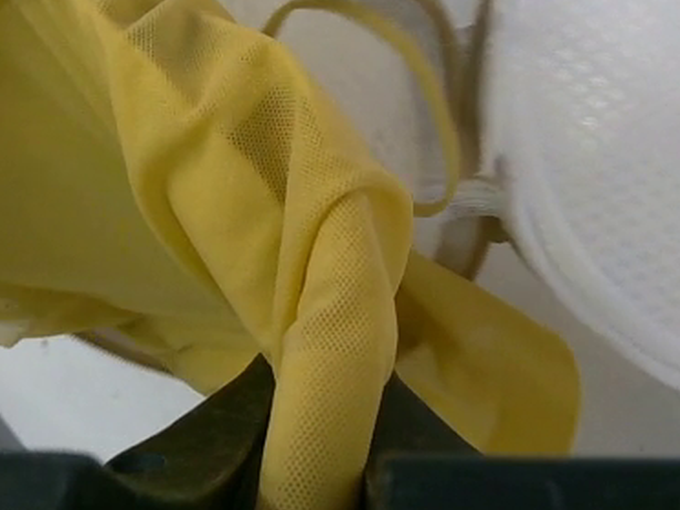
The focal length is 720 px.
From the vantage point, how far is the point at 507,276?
216 millimetres

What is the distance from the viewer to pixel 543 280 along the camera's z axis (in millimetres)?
205

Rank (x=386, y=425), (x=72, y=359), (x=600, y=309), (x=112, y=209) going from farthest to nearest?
(x=72, y=359), (x=600, y=309), (x=112, y=209), (x=386, y=425)

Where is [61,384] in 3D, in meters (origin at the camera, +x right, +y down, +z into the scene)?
(-0.126, 0.059, 0.328)

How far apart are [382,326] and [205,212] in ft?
0.11

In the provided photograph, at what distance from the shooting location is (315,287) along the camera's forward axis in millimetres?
86

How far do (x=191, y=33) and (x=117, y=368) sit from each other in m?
0.23

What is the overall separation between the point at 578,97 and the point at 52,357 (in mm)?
256

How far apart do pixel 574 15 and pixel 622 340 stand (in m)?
0.10

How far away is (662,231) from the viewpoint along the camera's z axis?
7.62 inches

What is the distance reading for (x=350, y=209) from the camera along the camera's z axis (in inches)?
3.58

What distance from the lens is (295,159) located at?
0.312 feet

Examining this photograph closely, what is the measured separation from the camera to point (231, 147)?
3.92 inches

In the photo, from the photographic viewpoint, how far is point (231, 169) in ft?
0.33

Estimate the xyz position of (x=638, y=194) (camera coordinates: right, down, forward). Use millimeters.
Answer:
(84, -17, 198)

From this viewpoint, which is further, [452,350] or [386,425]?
[452,350]

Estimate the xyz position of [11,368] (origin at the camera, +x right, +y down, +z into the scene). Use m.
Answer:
(-0.159, 0.055, 0.350)

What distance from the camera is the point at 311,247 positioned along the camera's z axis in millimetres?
91

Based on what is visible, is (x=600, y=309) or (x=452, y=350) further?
(x=600, y=309)

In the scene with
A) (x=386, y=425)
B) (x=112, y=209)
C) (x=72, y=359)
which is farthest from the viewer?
(x=72, y=359)

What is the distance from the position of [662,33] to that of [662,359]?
9.1cm

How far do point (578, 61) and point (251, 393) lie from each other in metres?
0.16
